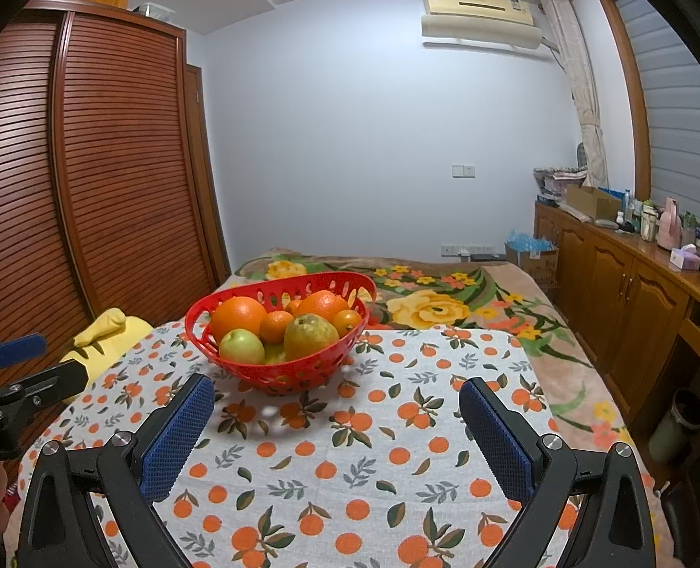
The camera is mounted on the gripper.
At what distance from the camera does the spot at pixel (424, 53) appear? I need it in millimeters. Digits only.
1584

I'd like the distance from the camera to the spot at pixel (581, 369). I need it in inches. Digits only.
24.5

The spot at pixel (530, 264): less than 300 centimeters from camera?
Yep.

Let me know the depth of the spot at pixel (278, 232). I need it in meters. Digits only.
2.352

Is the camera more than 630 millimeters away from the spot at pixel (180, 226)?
Yep.

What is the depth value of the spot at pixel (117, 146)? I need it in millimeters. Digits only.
740

